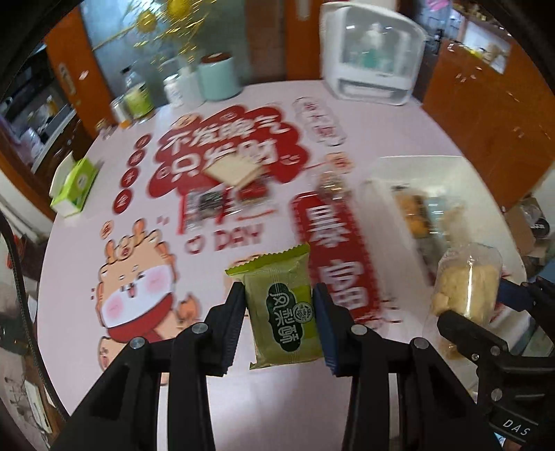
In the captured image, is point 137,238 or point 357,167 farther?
point 357,167

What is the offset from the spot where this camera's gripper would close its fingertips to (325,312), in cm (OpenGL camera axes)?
(2.3, 0.0, 4.0)

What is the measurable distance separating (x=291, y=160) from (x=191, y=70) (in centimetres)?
40.2

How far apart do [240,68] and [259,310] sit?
28.76 inches

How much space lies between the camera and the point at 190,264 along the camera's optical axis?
286mm

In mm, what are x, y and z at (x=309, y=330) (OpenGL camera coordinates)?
(18, -51, -106)

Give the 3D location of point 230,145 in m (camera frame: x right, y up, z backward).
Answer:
(-0.092, 0.181, -0.399)

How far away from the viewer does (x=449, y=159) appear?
265mm

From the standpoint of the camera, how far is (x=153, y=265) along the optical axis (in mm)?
286

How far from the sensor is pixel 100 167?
1.370 ft

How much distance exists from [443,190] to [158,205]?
1.804ft

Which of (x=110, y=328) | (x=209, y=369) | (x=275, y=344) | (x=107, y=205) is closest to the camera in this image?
(x=209, y=369)

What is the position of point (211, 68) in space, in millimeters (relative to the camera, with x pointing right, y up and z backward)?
(-165, 430, -407)

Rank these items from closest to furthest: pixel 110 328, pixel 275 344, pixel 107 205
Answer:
1. pixel 275 344
2. pixel 110 328
3. pixel 107 205

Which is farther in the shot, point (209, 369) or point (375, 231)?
point (375, 231)

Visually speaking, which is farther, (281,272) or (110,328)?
(110,328)

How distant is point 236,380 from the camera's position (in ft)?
0.700

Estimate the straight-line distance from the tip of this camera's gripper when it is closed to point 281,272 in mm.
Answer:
23

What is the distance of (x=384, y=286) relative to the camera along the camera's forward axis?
0.259 metres

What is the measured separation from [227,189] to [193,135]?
0.679 ft

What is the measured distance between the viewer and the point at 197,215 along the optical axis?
0.322 metres

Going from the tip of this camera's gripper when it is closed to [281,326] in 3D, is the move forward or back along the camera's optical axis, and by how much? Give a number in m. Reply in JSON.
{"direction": "back", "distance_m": 0.025}

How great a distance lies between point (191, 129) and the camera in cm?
44.1

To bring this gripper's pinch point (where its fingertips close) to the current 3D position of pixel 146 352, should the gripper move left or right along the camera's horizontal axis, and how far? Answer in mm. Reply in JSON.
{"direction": "left", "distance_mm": 49}

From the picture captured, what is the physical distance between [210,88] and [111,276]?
0.516 meters

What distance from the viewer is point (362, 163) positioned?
0.364 m

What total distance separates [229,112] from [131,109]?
324 mm
